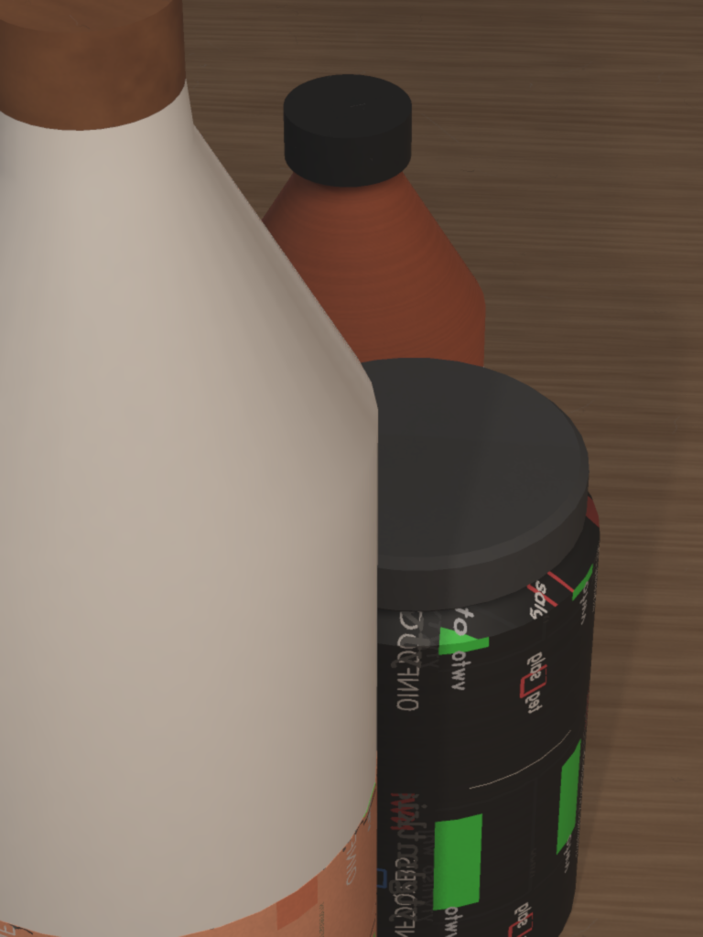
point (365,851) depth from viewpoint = 47.3cm.
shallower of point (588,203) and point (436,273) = Point (436,273).
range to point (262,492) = 40.3cm.
